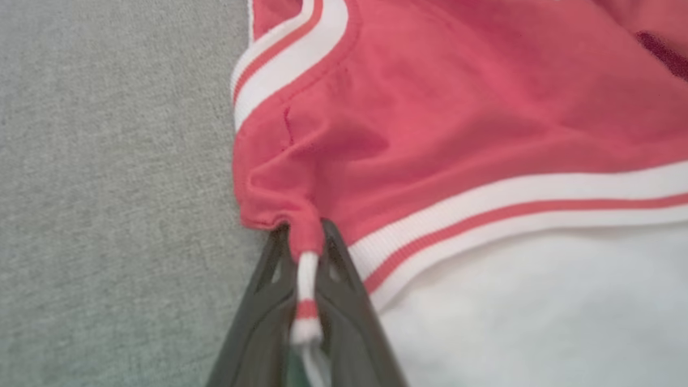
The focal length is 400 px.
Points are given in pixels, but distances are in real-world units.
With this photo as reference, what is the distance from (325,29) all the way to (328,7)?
0.013 metres

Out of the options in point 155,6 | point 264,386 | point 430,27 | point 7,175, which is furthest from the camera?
point 155,6

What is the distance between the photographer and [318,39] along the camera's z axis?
131mm

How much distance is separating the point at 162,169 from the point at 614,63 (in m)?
0.132

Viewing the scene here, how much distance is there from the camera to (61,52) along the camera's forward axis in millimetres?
146

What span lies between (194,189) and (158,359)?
1.83 inches

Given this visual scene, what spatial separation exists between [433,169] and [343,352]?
5.8 centimetres

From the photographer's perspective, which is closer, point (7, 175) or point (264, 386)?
point (264, 386)

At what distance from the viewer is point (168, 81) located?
0.138 m

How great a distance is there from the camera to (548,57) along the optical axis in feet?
0.406

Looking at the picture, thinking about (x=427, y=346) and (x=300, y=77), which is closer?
(x=427, y=346)

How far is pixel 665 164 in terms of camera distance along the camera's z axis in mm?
110

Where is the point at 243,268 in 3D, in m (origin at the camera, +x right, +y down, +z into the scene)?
(-0.025, 0.019, 0.097)

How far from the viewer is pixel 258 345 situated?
0.066 meters

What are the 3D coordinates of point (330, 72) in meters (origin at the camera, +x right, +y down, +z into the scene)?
(-0.004, -0.037, 0.123)

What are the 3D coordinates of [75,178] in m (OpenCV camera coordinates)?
(-0.080, -0.005, 0.110)

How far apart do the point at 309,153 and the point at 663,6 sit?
124mm

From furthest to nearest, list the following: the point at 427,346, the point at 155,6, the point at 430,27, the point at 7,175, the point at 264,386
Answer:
the point at 155,6 > the point at 430,27 > the point at 7,175 > the point at 427,346 > the point at 264,386

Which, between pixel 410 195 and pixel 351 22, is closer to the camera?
pixel 410 195

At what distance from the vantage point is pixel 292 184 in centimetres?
10.0

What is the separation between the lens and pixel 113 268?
95mm

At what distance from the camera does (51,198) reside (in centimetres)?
10.6

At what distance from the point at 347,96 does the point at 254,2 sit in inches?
2.37
